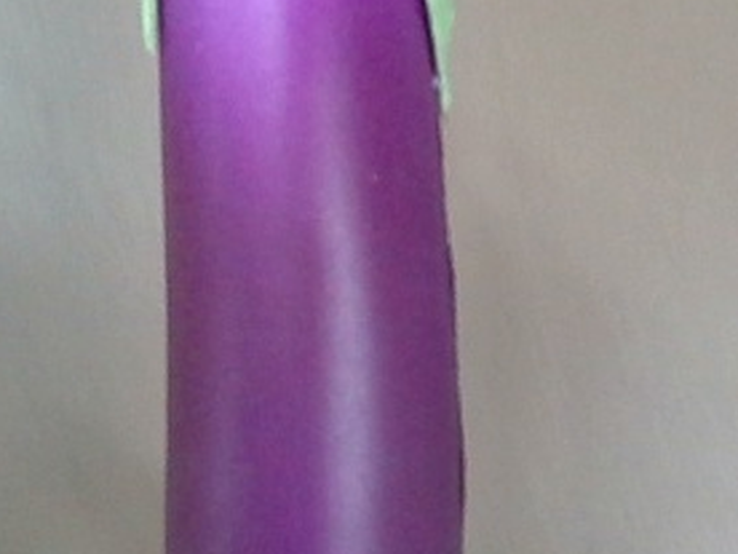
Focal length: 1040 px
Question: Tell me the distance from the viewpoint to the eggplant at pixel (311, 343). I need it in cm. Number only.
Answer: 11.8

Question: Tell me the distance from the viewpoint to the spot at pixel (298, 389). I need it in cm. Number only.
Answer: 11.8

Question: Tell me the distance from the viewpoint to the spot at pixel (471, 376). I need it in cm. Number only.
Answer: 25.7

Question: Tell me the distance from the viewpoint to the spot at pixel (252, 244). I need it in cm. Number only.
Answer: 11.8

Question: Tell me the distance from the viewpoint to the spot at pixel (661, 475). I need it in cm. Number only.
Answer: 25.4

